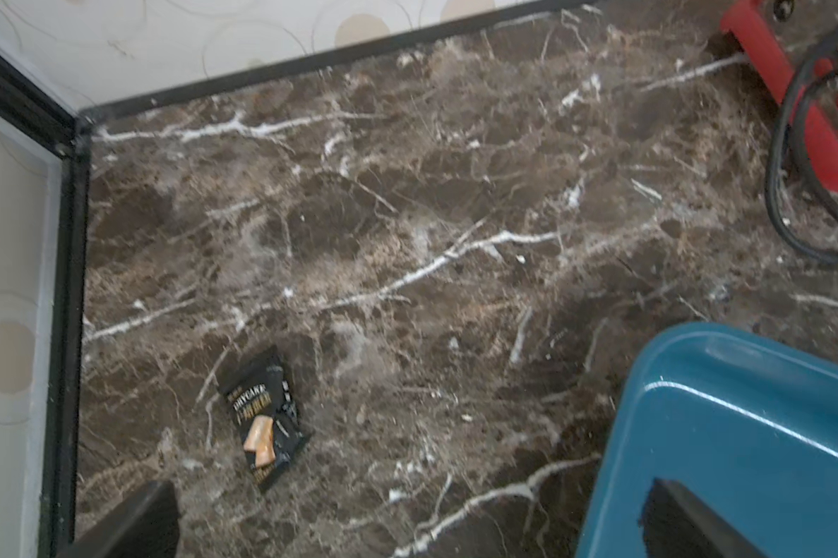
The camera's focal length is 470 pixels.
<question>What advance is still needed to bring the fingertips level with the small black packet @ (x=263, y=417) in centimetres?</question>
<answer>It's 17.8cm.</answer>
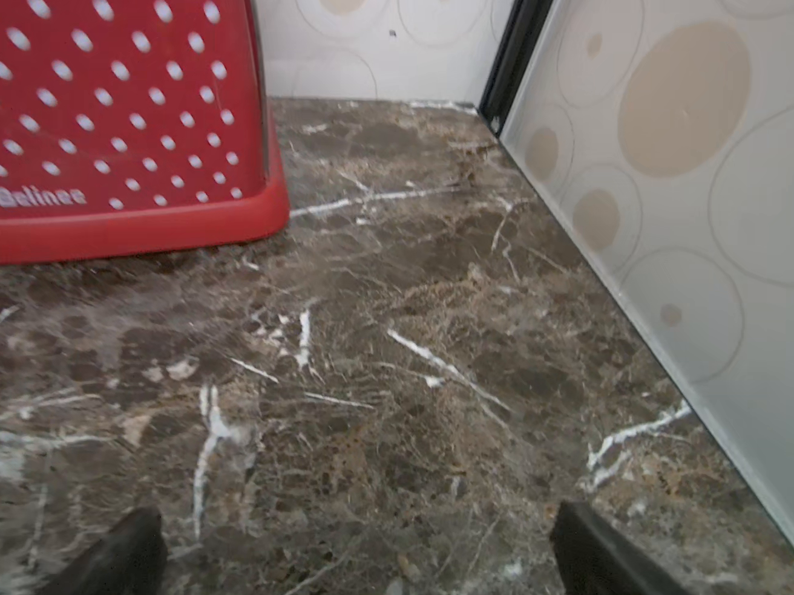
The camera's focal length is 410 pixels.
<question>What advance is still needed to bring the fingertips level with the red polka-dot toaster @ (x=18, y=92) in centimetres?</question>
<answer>It's 14.3cm.</answer>
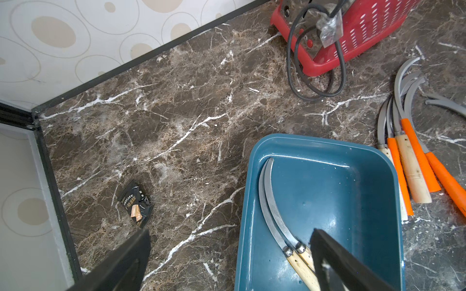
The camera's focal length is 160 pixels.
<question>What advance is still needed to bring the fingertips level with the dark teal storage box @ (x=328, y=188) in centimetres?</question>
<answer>It's 19.6cm.</answer>
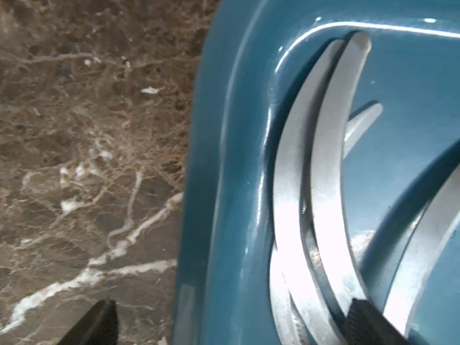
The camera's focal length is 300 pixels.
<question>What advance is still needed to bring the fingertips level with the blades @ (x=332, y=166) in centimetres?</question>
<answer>It's 4.6cm.</answer>
